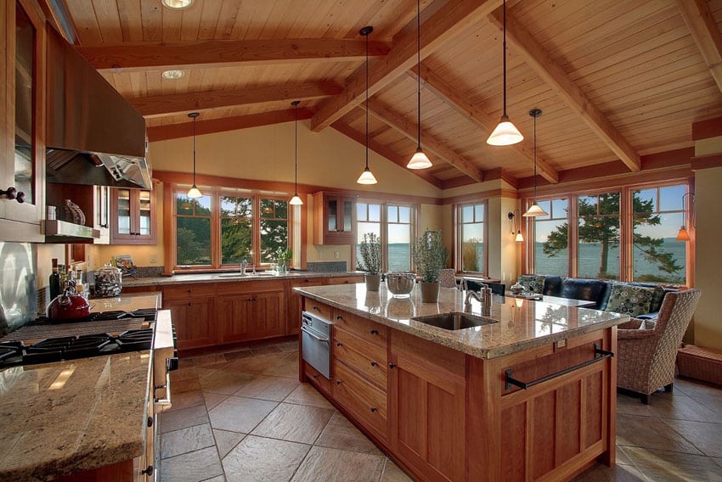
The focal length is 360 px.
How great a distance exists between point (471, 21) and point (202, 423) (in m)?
3.94

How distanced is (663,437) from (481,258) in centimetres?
435

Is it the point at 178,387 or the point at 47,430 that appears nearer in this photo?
the point at 47,430

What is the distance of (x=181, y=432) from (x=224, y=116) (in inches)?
161

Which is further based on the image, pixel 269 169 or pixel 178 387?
pixel 269 169

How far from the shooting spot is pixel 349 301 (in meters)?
2.72

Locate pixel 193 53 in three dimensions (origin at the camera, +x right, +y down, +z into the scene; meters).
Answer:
(-1.38, -1.54, 2.93)

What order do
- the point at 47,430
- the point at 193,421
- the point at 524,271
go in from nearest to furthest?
the point at 47,430, the point at 193,421, the point at 524,271

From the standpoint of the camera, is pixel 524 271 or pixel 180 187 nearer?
pixel 180 187

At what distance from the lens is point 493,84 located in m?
4.38

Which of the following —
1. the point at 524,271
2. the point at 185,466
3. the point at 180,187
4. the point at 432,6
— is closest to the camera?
the point at 185,466

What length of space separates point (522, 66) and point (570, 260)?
10.7 ft

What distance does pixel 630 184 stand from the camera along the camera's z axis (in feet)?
16.6

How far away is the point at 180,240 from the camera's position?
506 centimetres

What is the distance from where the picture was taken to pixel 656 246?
16.1 ft

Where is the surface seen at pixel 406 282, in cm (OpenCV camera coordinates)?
(36, 33, 282)

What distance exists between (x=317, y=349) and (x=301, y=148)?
12.3ft

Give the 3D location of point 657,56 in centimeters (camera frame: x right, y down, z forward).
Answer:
(287, -179, 346)

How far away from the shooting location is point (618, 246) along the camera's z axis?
5.22 meters

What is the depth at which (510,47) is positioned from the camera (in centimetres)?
371

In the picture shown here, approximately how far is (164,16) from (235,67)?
0.97 metres

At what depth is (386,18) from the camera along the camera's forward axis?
3.40 metres

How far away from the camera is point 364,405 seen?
250 centimetres
